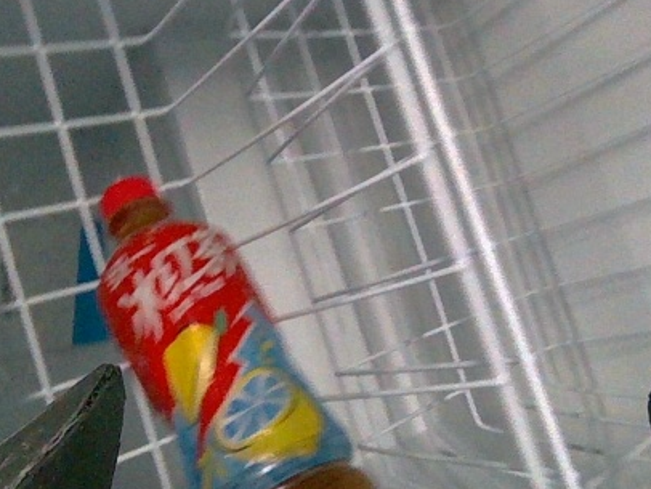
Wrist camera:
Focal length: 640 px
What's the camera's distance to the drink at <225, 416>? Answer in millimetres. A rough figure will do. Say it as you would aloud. Two hundred forty-three millimetres.
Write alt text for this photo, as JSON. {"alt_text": "A bottled drink with a red cap and a lemon design on its label, lying at an angle by white wire racks."}
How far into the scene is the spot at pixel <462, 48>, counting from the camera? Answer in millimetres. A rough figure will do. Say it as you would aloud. Five hundred eighteen millimetres.
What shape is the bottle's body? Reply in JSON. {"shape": "cylindrical"}
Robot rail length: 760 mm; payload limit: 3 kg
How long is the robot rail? 760 mm
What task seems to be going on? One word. Grasping
